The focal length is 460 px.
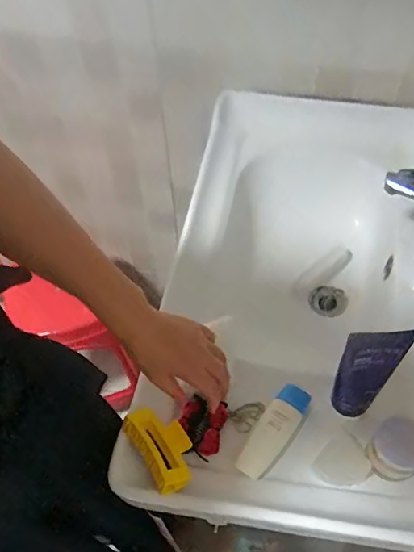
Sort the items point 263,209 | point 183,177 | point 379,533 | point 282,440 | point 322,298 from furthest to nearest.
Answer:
1. point 183,177
2. point 263,209
3. point 322,298
4. point 282,440
5. point 379,533

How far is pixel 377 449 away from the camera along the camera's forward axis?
501 mm

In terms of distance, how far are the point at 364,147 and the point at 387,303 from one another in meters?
0.29

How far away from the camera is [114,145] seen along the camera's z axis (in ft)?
3.65

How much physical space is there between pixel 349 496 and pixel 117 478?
28.1 cm

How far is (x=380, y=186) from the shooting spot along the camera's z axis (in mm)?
810

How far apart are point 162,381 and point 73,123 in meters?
0.77

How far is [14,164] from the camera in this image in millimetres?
445

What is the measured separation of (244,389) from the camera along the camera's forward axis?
627 mm

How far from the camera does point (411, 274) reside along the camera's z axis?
0.75m

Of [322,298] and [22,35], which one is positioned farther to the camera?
[22,35]

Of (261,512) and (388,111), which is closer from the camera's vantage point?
(261,512)

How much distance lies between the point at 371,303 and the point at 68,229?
0.55 metres

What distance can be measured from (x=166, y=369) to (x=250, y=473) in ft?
0.55

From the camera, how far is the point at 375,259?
2.631 feet

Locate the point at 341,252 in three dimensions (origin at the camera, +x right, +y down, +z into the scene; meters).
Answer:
(0.242, -0.030, 0.846)

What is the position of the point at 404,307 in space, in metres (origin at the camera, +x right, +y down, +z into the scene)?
(0.331, 0.060, 0.762)

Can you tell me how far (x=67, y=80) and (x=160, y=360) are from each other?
75.8 cm

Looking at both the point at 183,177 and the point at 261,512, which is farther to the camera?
the point at 183,177

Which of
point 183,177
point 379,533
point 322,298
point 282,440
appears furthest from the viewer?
point 183,177

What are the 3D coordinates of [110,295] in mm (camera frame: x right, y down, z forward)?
(-97, 27, 478)

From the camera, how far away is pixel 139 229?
1.20 metres

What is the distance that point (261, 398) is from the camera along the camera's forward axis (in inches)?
24.37
